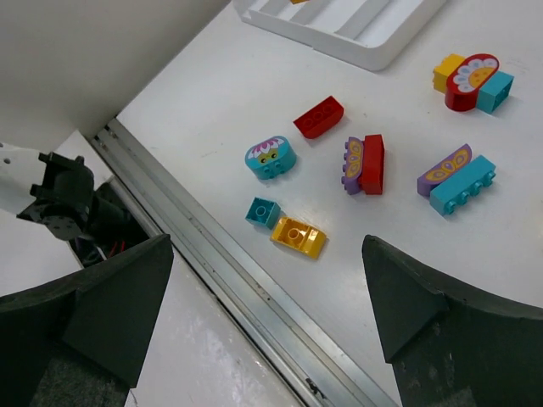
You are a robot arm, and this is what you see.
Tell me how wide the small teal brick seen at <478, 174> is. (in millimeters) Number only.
25
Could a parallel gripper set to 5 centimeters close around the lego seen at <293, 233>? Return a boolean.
true
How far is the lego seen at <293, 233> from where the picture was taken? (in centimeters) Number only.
39.0
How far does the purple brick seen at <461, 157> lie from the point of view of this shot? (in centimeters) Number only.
33.9
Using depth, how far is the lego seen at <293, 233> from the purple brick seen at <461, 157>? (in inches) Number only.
7.7
